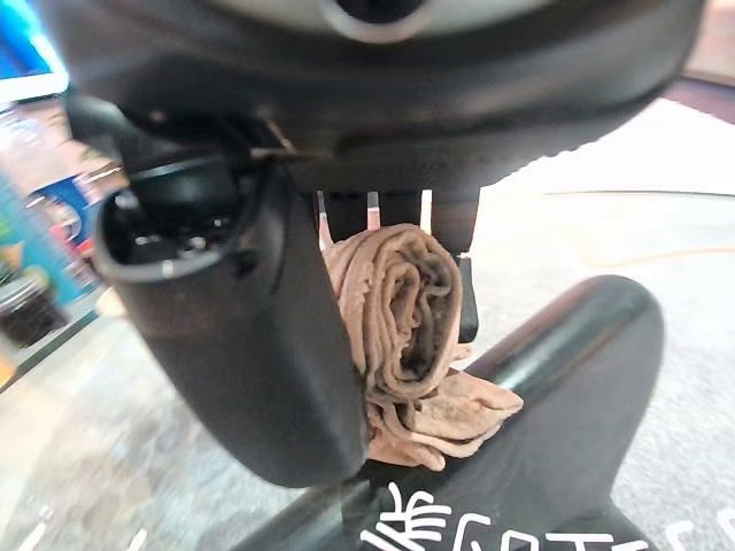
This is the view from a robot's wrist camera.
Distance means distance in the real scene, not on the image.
the spot at pixel [396, 309]–the spot at pixel [312, 335] distance: 0.026 meters
the spot at pixel [436, 171]–the spot at pixel [455, 450] distance: 0.089 meters
the spot at pixel [196, 340]–the spot at pixel [299, 395] distance: 0.025 meters
the spot at pixel [436, 171] distance to camera: 0.066 meters
front-most of the spot at pixel [396, 309], the spot at pixel [196, 340]: the spot at pixel [196, 340]
the spot at pixel [455, 450]/the spot at pixel [312, 335] closer to camera: the spot at pixel [312, 335]
the spot at pixel [299, 395] depth value: 0.076 meters
